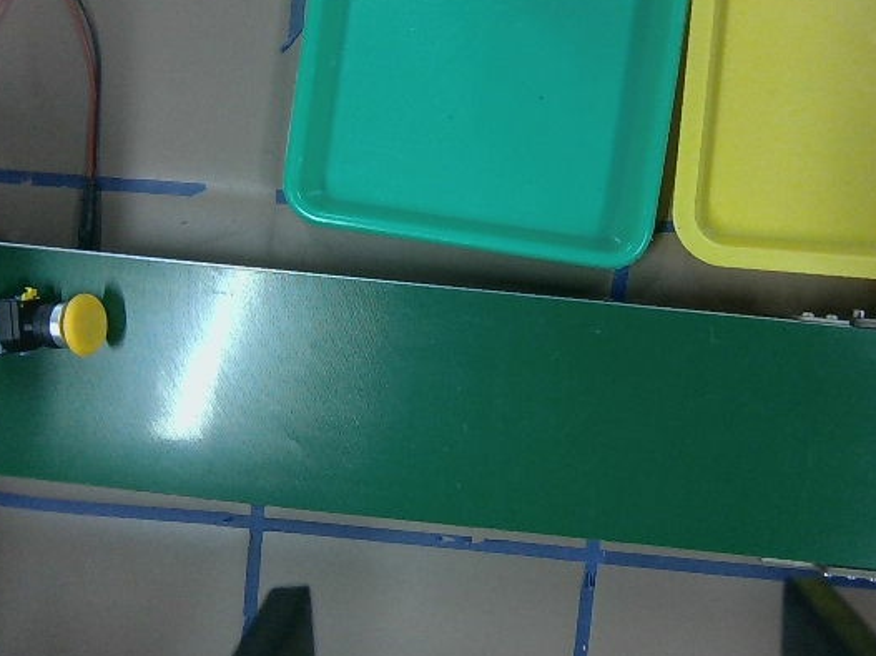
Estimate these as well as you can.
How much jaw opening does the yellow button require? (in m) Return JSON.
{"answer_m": 0.026}
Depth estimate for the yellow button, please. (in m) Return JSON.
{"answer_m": 0.477}
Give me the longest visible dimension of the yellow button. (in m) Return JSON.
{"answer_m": 0.038}
